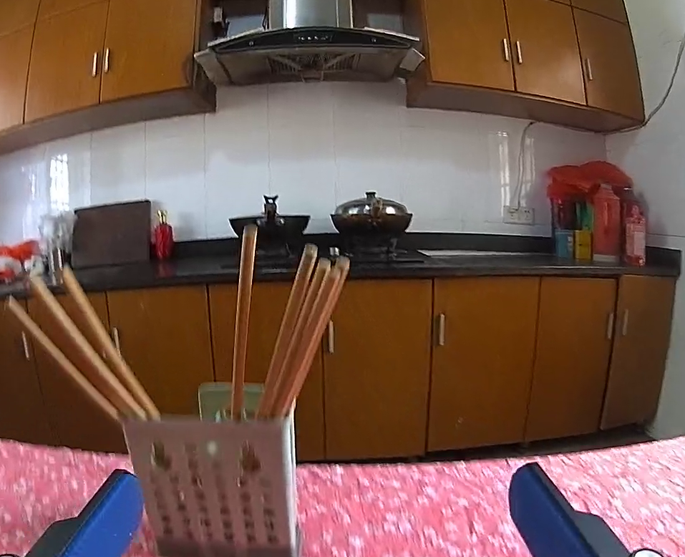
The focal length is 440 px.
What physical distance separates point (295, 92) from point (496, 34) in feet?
2.982

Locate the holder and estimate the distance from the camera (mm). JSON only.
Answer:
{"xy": [222, 494], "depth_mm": 292}

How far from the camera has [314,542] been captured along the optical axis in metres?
0.331

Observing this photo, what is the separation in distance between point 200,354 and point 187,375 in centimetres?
9.4

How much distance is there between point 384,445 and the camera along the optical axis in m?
1.494

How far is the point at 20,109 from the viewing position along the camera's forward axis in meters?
1.432

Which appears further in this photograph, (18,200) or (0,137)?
(18,200)

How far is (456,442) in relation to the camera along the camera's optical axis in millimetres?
1515

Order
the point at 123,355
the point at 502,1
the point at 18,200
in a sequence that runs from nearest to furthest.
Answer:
the point at 123,355
the point at 502,1
the point at 18,200

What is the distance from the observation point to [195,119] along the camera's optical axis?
1852mm

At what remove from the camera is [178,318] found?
1.386 m

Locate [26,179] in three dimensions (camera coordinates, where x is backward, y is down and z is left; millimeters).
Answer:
(-1811, -577, 1600)

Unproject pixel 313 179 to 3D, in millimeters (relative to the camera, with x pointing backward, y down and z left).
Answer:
(-1913, -438, 123)

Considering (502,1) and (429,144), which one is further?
(429,144)

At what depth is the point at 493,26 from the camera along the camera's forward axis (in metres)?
1.543

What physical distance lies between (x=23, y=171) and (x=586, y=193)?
2.718 m

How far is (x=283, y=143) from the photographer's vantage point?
6.201 ft

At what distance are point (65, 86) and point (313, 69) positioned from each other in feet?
3.378
